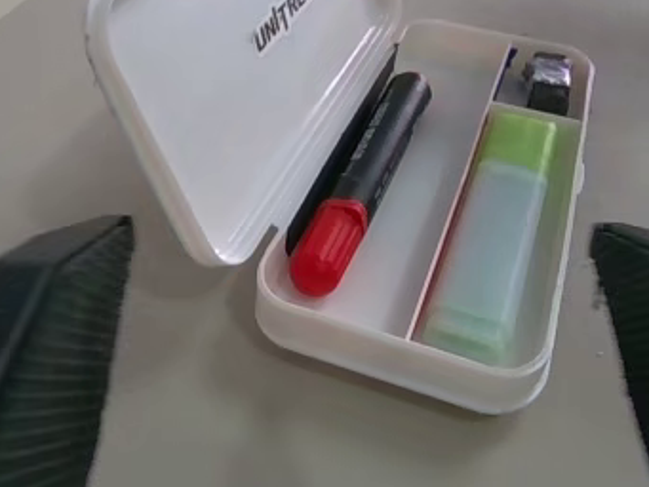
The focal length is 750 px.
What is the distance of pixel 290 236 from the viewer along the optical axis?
24.8 centimetres

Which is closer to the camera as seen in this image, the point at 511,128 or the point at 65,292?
the point at 65,292

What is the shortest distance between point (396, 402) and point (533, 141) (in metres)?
0.127

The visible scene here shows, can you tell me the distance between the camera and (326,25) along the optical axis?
0.280m

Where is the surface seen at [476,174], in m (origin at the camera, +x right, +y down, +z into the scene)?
(0.057, -0.026, 0.282)

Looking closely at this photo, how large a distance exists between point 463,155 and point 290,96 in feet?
0.261

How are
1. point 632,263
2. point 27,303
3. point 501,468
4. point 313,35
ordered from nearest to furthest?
1. point 27,303
2. point 632,263
3. point 501,468
4. point 313,35

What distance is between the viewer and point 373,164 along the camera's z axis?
0.267m

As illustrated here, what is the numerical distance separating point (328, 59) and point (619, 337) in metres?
0.203

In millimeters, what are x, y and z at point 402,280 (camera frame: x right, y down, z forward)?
(25, 12, 244)

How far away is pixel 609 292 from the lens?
101 mm

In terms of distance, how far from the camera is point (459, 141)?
0.999 feet

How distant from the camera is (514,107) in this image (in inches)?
12.13

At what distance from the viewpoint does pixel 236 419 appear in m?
0.214

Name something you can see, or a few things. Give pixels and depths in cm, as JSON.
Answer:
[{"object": "case", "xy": [275, 56], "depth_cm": 25.1}]

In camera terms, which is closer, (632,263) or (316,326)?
(632,263)

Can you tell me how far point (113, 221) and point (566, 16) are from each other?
14.46 inches

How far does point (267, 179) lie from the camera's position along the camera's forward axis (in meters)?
0.242
